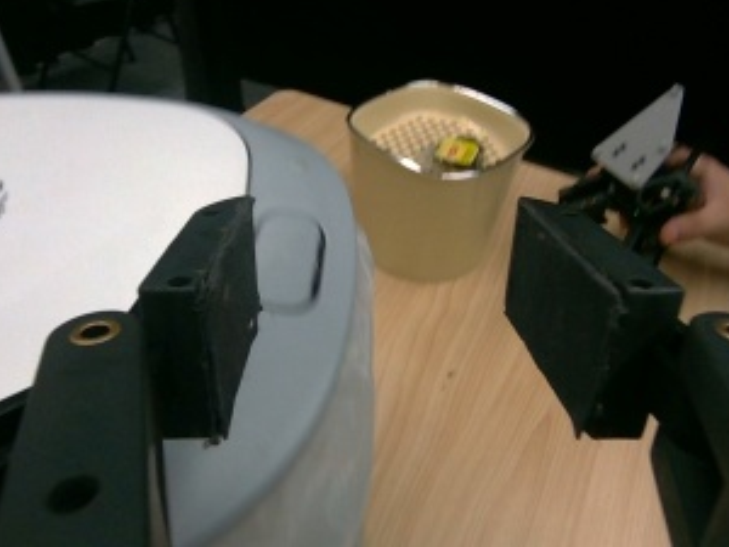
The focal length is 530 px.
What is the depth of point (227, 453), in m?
0.114
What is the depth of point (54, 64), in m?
2.325
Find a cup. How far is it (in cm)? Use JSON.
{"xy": [443, 139], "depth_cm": 46.4}
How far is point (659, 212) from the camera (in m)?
0.448
